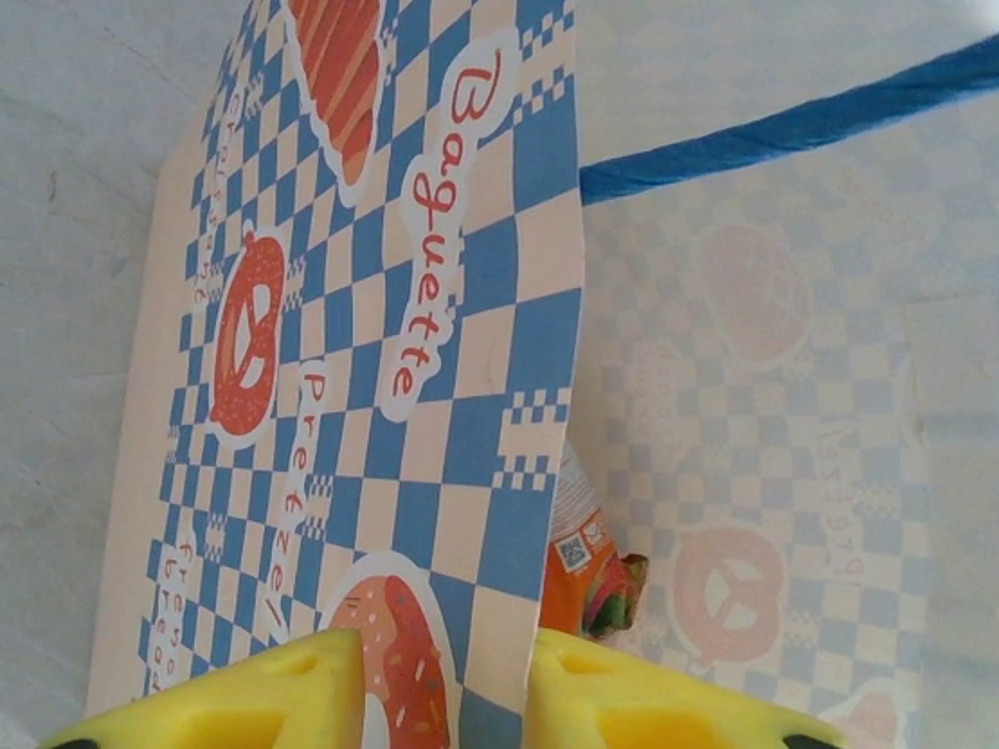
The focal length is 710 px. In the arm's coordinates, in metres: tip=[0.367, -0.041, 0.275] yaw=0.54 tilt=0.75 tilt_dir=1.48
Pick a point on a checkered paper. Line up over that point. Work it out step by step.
Checkered paper: pixel (445, 487)
Where the gripper would land: (438, 666)
Error right in the picture ≈ 0.002 m
Error up in the picture ≈ 0.023 m
Picture right, in the arm's axes = (cos(yaw), sin(yaw)) = (cos(0.54), sin(0.54)) = (0.858, 0.514)
Picture up, in the arm's axes = (-sin(yaw), cos(yaw)) = (-0.514, 0.858)
Move = error right * picture right + error up * picture up = 0.002 * (0.858, 0.514) + 0.023 * (-0.514, 0.858) = (-0.010, 0.021) m
Target = tip + move = (0.367, -0.041) + (-0.010, 0.021) = (0.357, -0.020) m
Length of the move = sqrt((-0.010)^2 + 0.021^2) = 0.023 m
Lined up already (within 0.02 m)? 0.023 >= 0.02, so no
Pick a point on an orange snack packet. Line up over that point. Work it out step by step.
Orange snack packet: pixel (593, 586)
Where the gripper would land: (438, 666)
Error right in the picture ≈ 0.141 m
Error up in the picture ≈ -0.014 m (measured in the arm's xy plane; from this camera angle, the point appears above the landing spot)
Picture right, in the arm's axes = (cos(yaw), sin(yaw)) = (cos(0.54), sin(0.54)) = (0.858, 0.514)
Picture up, in the arm's axes = (-sin(yaw), cos(yaw)) = (-0.514, 0.858)
Move = error right * picture right + error up * picture up = 0.141 * (0.858, 0.514) + (-0.014) * (-0.514, 0.858) = (0.128, 0.060) m
Target = tip + move = (0.367, -0.041) + (0.128, 0.060) = (0.495, 0.019) m
Length of the move = sqrt(0.128^2 + 0.060^2) = 0.141 m
Lined up already (within 0.02 m)? 0.141 >= 0.02, so no
